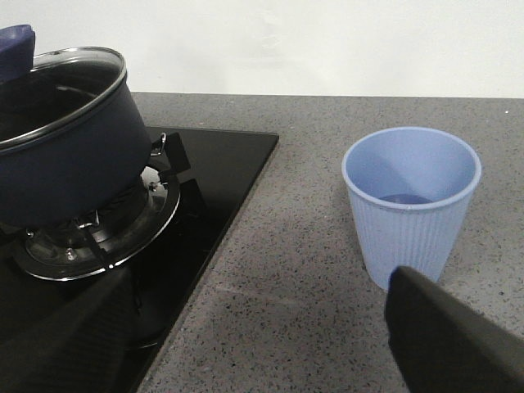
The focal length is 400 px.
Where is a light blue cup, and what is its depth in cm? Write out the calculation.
Location: (412, 178)
Edge pixels: (401, 127), (438, 277)
Apparent span = sqrt((438 - 401)^2 + (277 - 127)^2) = 154 px
Real span: about 11.3 cm
Depth = focal length * real span / apparent span = 400 * 11.3 / 154 = 29.4 cm
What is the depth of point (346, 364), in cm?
27.5
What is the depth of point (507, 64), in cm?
45.6
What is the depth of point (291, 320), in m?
0.31
